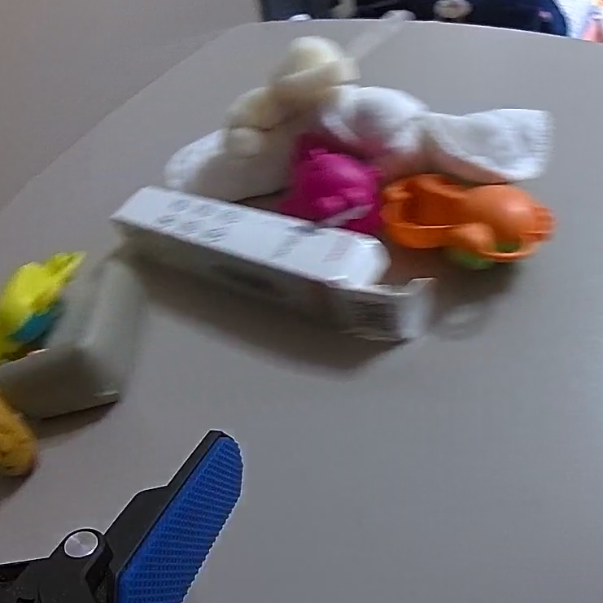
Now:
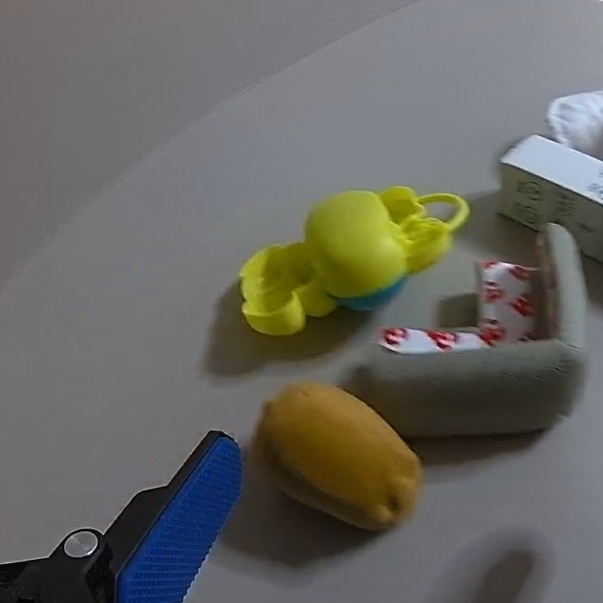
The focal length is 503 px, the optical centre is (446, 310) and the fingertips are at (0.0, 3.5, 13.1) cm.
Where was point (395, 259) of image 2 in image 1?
[24, 305]
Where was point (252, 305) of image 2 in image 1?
out of view
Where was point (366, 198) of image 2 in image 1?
[21, 268]
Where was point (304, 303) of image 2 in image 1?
out of view
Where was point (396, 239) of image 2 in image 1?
[32, 291]
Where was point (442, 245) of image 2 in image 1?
[54, 290]
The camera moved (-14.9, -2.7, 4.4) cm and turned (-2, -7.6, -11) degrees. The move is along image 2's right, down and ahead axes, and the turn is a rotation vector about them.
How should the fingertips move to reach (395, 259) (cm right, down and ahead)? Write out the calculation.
Same point in image 1: (24, 305)
Lens distortion: too large to triangulate
Depth by eye ~ 14.7 cm
Right of the camera = (x - centre x) * depth / focal length = (395 - 446) * 14.7 / 503 = -1.5 cm
Down from the camera = (y - centre y) * depth / focal length = (259 - 310) * 14.7 / 503 = -1.5 cm
From the fingertips = (right, down, depth) - fingertips = (-1.5, -1.5, 14.7) - (0.0, 3.5, 13.1) = (-1.5, -5.0, 1.6) cm
Would closing now pinch that exact spot? no
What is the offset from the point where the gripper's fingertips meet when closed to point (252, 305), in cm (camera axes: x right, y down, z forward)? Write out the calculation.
Same point in image 1: out of view, so can't triangulate
Depth by eye ~ 15.1 cm
Right of the camera ~ -6.1 cm
Down from the camera ~ -0.2 cm
From the fingertips = (right, down, depth) - fingertips = (-6.1, -0.2, 15.1) - (0.0, 3.5, 13.1) = (-6.1, -3.7, 2.0) cm
Would closing now pinch that exact spot? no
